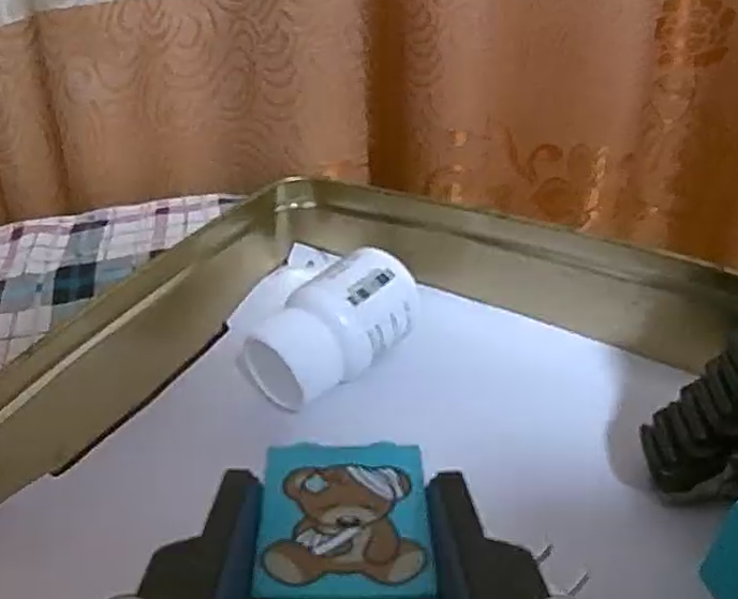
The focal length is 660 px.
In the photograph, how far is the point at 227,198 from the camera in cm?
35.0

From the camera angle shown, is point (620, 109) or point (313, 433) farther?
point (620, 109)

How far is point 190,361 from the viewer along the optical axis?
23.8 cm

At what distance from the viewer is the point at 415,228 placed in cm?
24.6

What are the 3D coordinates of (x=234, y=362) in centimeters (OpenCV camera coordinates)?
(-4.9, 2.3, 23.4)

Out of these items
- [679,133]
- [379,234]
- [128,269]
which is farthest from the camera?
[679,133]

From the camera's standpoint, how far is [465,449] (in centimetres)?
19.7

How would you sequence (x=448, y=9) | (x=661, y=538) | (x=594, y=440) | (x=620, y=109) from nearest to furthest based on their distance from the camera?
(x=661, y=538) → (x=594, y=440) → (x=448, y=9) → (x=620, y=109)

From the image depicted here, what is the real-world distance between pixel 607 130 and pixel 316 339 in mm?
404

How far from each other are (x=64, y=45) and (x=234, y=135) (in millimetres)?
114

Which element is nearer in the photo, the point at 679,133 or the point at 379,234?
the point at 379,234

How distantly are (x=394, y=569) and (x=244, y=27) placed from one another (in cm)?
31.6

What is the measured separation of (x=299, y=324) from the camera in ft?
0.662

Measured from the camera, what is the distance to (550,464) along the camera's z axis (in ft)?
0.621

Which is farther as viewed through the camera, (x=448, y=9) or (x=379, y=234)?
(x=448, y=9)

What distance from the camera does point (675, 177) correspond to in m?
0.593

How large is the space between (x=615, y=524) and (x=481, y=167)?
1.030ft

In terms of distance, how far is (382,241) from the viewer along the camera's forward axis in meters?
0.256

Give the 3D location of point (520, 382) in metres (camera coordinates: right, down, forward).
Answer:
(0.051, 0.028, 0.217)

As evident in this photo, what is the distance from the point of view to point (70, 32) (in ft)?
1.032

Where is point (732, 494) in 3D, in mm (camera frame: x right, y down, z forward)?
(107, 56, 165)

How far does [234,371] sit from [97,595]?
0.097 meters

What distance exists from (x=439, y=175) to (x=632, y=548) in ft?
1.045
